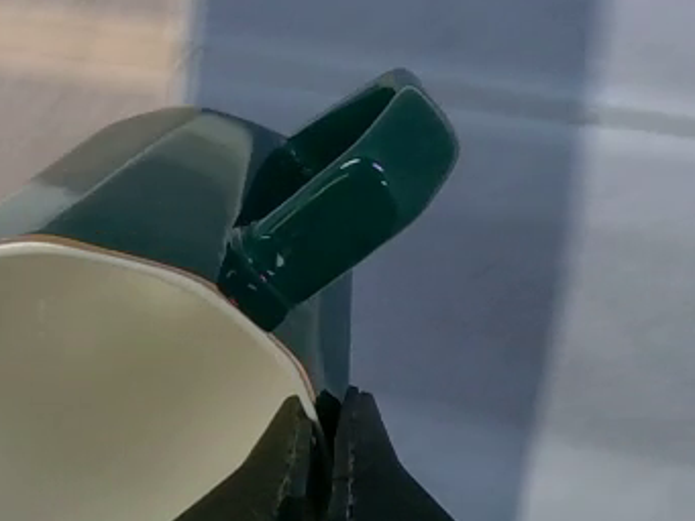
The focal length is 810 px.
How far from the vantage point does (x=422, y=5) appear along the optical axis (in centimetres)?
40.6

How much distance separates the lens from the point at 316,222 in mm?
134

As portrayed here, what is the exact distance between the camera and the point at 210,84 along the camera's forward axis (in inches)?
16.81

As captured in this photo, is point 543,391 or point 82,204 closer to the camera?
point 82,204

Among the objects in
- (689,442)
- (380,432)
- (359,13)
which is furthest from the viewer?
(359,13)

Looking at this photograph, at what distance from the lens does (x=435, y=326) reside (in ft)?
1.31

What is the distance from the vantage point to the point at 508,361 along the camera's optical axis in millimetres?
391

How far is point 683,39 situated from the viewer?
38.0 centimetres

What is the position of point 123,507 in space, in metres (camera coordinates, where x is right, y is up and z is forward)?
(-0.047, -0.052, 0.166)

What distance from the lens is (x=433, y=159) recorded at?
0.454ft

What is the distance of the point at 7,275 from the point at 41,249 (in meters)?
0.03

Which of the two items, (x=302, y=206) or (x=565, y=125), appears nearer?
(x=302, y=206)

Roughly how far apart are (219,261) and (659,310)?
0.978ft

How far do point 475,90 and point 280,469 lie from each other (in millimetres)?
324

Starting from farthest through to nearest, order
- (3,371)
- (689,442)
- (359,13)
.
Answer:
(359,13), (689,442), (3,371)

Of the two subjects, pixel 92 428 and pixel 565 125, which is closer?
pixel 92 428

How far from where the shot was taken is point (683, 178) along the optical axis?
378mm

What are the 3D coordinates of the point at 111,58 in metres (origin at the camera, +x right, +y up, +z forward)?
(-0.126, 0.108, 0.438)

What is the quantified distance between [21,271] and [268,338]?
0.172 ft

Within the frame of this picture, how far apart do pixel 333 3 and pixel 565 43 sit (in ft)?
0.39

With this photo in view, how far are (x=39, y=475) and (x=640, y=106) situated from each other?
32.1cm

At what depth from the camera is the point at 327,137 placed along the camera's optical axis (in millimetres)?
167

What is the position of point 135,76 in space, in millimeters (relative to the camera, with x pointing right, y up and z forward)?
(-112, 98, 435)
